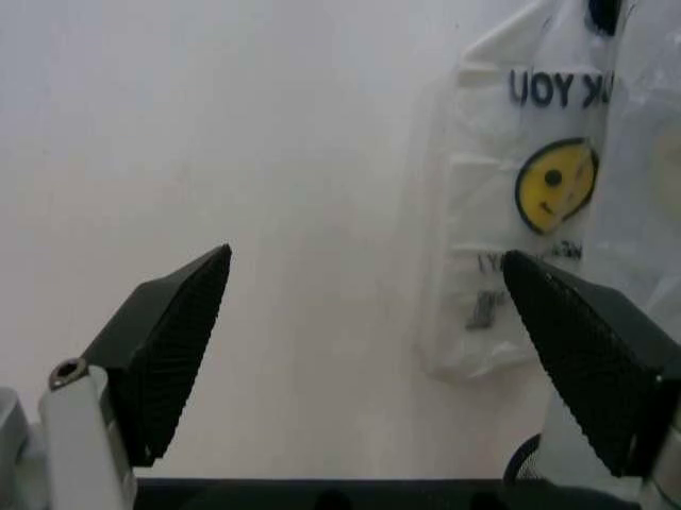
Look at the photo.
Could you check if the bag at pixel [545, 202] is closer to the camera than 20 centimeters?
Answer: nope
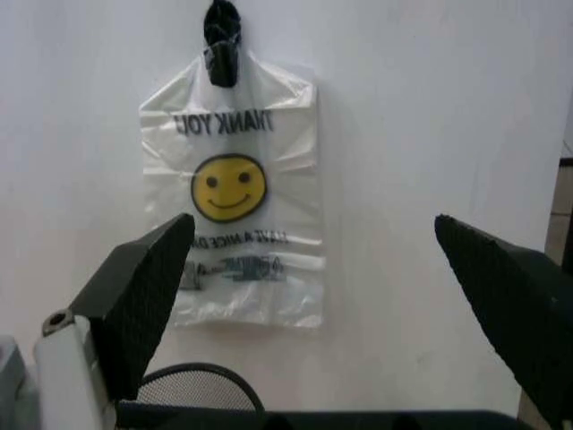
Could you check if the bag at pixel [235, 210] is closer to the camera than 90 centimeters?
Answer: yep
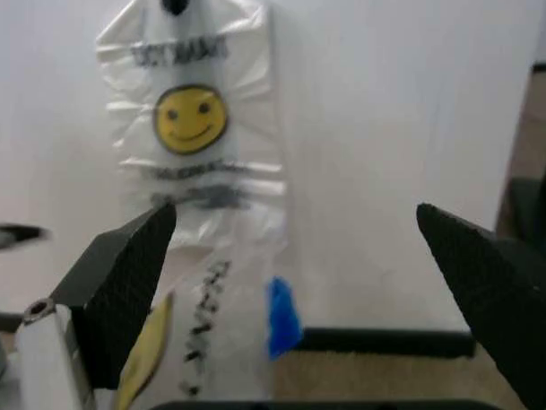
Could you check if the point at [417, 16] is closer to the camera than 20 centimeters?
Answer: nope
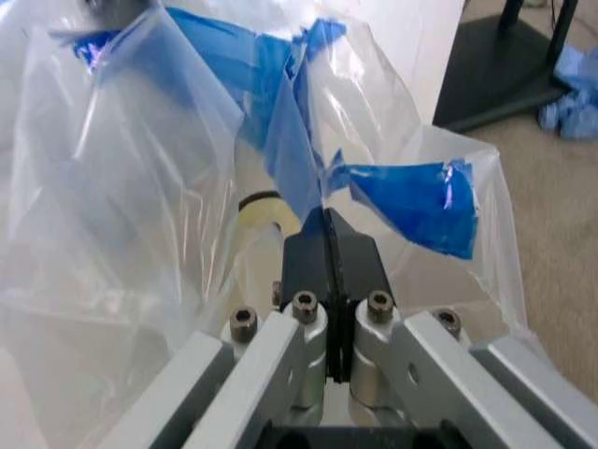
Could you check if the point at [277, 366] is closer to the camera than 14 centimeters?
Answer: yep
